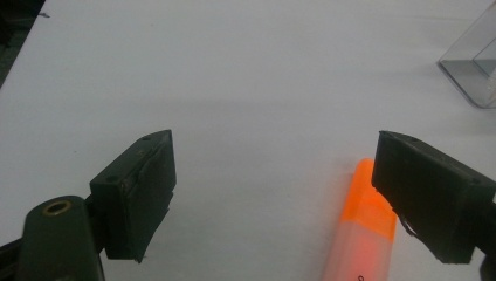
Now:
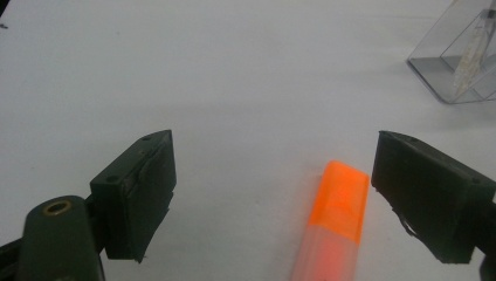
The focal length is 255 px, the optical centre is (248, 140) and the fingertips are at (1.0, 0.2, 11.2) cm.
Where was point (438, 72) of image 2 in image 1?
[470, 75]
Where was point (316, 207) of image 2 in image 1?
[348, 204]
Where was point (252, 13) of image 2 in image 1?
[281, 11]
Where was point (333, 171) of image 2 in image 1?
[366, 169]
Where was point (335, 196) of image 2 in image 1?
[368, 193]
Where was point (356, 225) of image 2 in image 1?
[390, 221]
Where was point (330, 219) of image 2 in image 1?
[364, 215]
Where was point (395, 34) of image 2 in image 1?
[426, 36]
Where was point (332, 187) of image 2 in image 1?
[365, 184]
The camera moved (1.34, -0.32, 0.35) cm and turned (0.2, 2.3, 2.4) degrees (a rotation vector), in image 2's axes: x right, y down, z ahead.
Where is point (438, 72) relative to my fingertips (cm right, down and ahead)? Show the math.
Match in image 1: (470, 75)
Lens distortion: small
Corrected for the turn = (470, 75) rotated by (-0.2, -2.3, -2.4) degrees = (450, 69)
Disparity in x = 450 - 438 = 12 px
Pixels from centre = 450 - 248 = 202 px
Depth = (focal length * move right - pixels from centre * move ahead) / disparity = (255 * 1.34 - 202 * 0.35) / 12 = (341.7 - 70.7) / 12 = 271 / 12 = 22.6 cm
Right of the camera: about 17.1 cm
Down from the camera: about -6.2 cm
Offset = (right, down, depth) - fingertips = (17.1, -6.2, 22.6) - (1.0, 0.2, 11.2) = (16.1, -6.4, 11.4) cm
Would the fingertips close on that exact spot? no
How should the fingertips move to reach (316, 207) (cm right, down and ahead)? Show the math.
Match in image 1: (348, 204)
Lens distortion: small
Corrected for the turn = (348, 204) rotated by (-0.2, -2.3, -2.4) degrees = (339, 200)
Disparity in x = 339 - 316 = 23 px
Pixels from centre = 339 - 248 = 91 px
Depth = (focal length * move right - pixels from centre * move ahead) / disparity = (255 * 1.34 - 91 * 0.35) / 23 = (341.7 - 31.85) / 23 = 309.85 / 23 = 13.5 cm
Right of the camera = (x - centre x) * depth / focal length = (316 - 248) * 13.5 / 255 = 3.6 cm
Down from the camera = (y - centre y) * depth / focal length = (207 - 140) * 13.5 / 255 = 3.5 cm
Offset = (right, down, depth) - fingertips = (3.6, 3.5, 13.5) - (1.0, 0.2, 11.2) = (2.6, 3.3, 2.3) cm
Would the fingertips close on that exact spot? no
